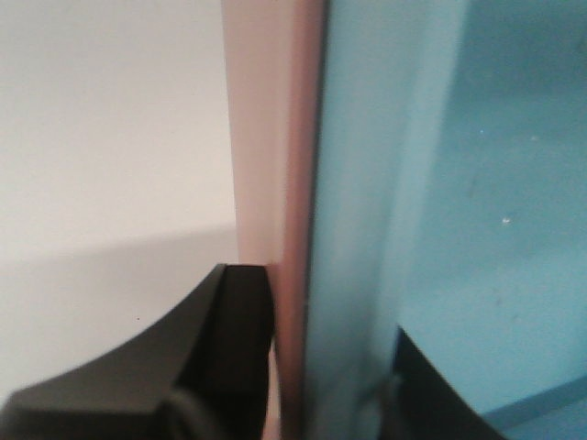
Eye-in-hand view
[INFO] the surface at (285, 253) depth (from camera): 3.3 in.
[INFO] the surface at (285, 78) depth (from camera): 3.1 in.
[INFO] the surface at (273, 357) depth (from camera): 4.0 in.
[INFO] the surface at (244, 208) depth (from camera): 8.6 in.
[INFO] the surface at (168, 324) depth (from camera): 3.3 in.
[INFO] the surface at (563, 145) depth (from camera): 8.0 in.
